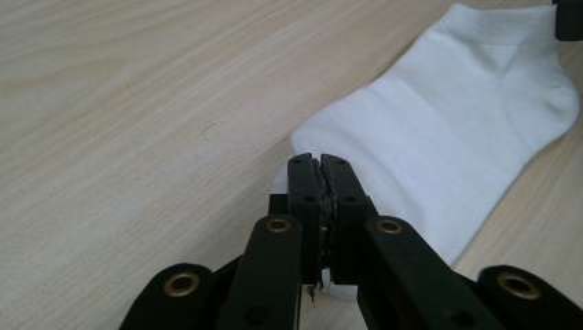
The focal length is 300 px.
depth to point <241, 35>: 16.9 cm
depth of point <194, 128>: 13.8 cm
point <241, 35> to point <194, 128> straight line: 6.7 cm
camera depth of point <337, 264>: 8.0 cm
